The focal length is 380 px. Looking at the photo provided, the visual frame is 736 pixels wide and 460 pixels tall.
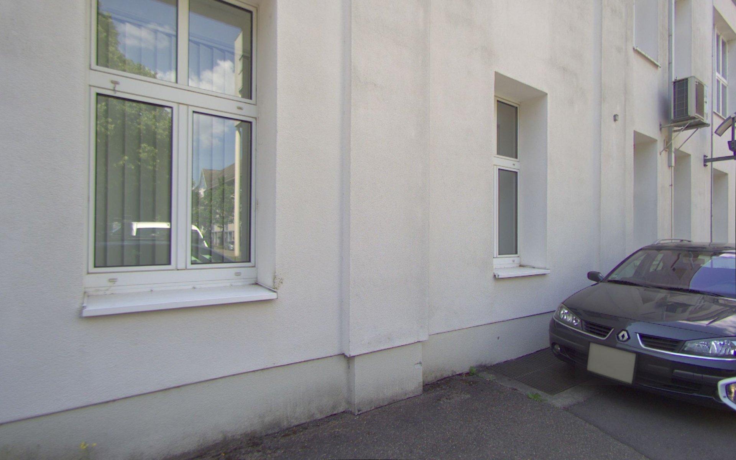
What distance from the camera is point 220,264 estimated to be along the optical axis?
3.50m

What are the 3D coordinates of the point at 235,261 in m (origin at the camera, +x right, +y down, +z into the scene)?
(-1.18, 0.24, 3.31)

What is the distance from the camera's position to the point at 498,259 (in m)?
5.09

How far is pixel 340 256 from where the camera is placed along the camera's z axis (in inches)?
124

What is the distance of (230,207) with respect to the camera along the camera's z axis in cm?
351

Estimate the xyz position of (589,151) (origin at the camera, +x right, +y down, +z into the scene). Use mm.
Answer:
(3350, -1189, 5771)

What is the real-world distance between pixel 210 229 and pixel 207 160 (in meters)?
0.61

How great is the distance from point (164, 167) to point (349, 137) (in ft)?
4.56

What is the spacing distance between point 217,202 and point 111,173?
83 centimetres

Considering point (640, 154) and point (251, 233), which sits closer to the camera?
point (251, 233)

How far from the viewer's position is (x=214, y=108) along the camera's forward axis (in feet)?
9.64

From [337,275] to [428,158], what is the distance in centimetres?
149

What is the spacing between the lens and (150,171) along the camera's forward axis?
3.13 m

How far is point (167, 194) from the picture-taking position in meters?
2.76

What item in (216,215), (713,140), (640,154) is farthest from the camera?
(713,140)

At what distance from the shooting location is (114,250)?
117 inches

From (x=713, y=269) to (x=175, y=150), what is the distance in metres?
6.89

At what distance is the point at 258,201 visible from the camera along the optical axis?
9.75 feet

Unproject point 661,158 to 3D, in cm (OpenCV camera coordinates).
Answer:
(593, -146, 769)

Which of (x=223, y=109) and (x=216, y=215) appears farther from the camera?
(x=216, y=215)

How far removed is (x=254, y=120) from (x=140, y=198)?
111 centimetres

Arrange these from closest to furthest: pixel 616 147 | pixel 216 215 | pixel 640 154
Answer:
1. pixel 216 215
2. pixel 616 147
3. pixel 640 154

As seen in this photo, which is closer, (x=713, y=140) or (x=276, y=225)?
(x=276, y=225)
